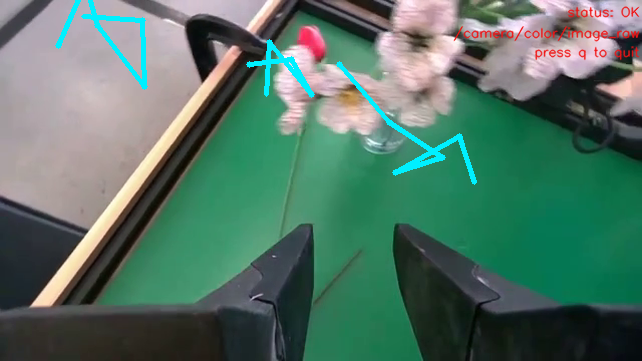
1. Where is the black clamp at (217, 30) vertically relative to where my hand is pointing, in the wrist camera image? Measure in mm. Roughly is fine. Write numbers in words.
up ninety-six millimetres
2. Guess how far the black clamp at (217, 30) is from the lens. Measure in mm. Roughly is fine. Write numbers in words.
three hundred eighty-four millimetres
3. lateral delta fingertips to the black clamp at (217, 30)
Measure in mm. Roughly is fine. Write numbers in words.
left one hundred thirty-nine millimetres
